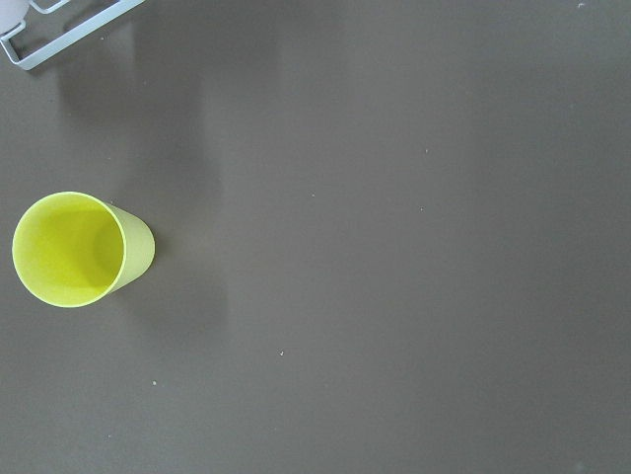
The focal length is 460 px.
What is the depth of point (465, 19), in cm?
38.0
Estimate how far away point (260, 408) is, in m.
0.38
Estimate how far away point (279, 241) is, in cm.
38.3
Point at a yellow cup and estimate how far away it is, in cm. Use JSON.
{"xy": [80, 247], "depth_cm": 36.6}
